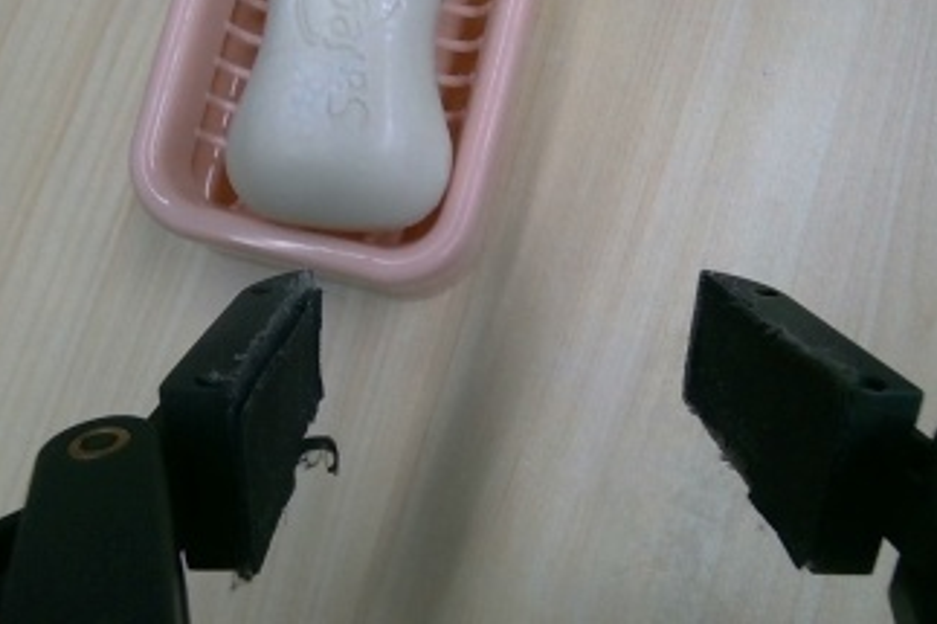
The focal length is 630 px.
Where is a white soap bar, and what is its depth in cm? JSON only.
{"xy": [340, 149], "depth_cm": 13.3}
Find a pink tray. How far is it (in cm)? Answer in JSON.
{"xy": [404, 262], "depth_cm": 14.4}
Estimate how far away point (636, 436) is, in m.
0.169
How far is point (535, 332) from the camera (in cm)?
17.3
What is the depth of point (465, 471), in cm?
17.0
